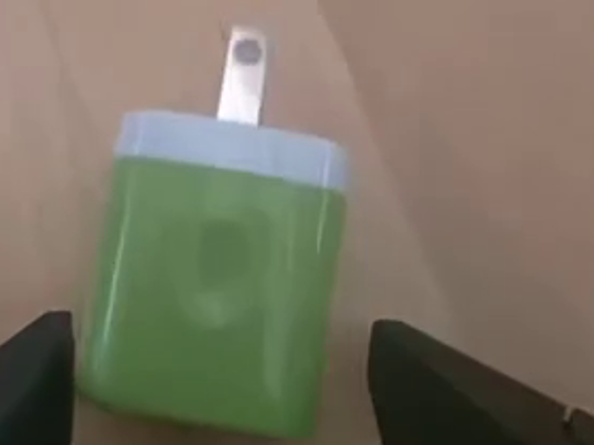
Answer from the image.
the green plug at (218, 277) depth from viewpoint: 8 cm
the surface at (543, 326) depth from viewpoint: 12 cm
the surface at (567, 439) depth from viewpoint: 7 cm
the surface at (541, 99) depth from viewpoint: 13 cm
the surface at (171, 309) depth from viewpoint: 8 cm
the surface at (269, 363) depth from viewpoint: 8 cm
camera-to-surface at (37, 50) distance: 11 cm
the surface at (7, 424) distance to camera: 7 cm
